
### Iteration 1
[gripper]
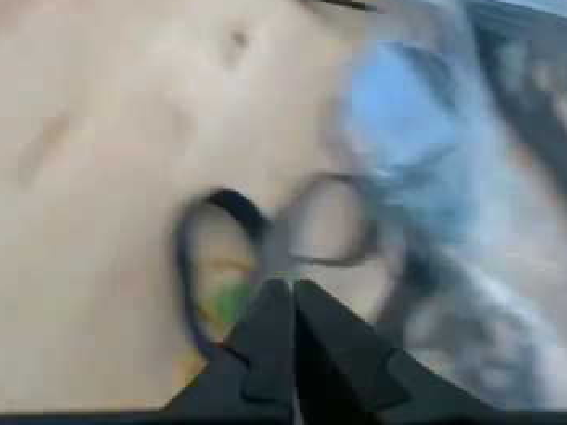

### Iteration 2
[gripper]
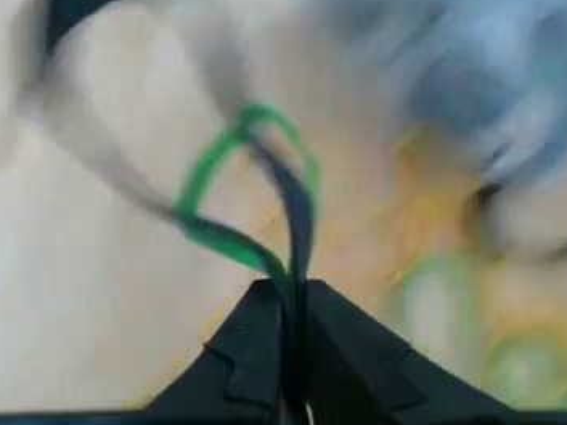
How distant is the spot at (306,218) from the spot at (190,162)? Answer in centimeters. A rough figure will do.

5 centimeters

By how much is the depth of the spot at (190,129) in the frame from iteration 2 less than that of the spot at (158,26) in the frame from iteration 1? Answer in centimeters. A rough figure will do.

4 centimeters

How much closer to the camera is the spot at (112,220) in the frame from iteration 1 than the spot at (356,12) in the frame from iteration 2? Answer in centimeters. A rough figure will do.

5 centimeters

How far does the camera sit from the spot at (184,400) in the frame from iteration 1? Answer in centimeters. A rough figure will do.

6 centimeters

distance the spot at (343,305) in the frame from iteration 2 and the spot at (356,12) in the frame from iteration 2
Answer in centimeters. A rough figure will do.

20 centimeters

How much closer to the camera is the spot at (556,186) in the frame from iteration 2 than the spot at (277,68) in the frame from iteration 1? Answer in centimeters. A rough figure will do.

6 centimeters

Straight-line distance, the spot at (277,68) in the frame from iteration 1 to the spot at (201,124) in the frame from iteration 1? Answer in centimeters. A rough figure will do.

8 centimeters

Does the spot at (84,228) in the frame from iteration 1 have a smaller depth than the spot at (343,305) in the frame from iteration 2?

No

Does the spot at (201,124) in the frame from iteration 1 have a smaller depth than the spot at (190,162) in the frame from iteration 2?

No

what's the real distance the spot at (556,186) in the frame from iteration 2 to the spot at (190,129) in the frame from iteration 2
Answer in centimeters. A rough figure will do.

17 centimeters

